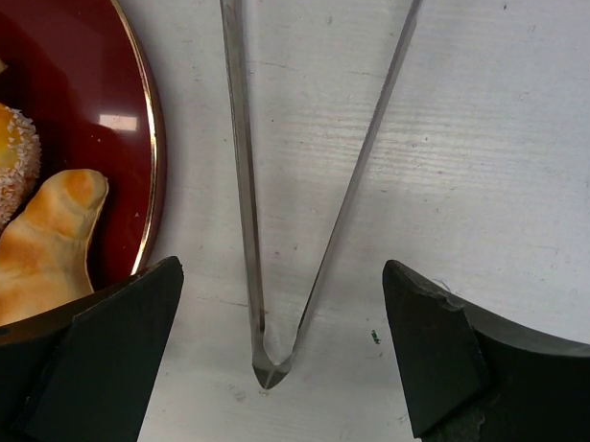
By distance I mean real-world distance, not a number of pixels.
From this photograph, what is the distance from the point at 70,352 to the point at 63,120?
0.19m

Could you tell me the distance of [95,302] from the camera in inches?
3.85

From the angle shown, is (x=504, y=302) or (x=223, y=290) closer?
(x=504, y=302)

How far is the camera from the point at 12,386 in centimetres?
6.3

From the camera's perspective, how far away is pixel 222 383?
8.75 inches

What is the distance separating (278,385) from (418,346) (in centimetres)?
13.1

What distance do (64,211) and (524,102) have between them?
237mm

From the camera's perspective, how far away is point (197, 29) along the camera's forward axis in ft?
0.67

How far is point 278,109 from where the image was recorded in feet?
0.66

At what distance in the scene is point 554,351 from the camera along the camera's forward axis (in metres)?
0.06

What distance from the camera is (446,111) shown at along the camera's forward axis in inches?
7.29

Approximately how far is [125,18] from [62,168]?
3.82 inches

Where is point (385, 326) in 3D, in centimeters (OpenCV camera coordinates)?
(4.9, 5.7, 20.1)

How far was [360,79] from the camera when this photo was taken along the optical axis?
0.19 metres

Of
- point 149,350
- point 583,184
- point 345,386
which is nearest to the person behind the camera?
point 149,350

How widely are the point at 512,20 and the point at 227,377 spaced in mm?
240

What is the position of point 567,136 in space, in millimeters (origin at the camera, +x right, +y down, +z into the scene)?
(129, -40, 176)

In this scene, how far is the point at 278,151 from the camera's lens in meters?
0.20

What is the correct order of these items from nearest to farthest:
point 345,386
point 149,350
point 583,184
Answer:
point 149,350, point 583,184, point 345,386

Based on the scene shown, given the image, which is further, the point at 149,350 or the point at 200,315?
the point at 200,315

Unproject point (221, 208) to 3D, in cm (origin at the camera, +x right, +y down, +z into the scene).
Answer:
(-4.2, -0.7, 21.2)

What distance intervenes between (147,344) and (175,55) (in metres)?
0.16

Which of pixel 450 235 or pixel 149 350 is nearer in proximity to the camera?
pixel 149 350
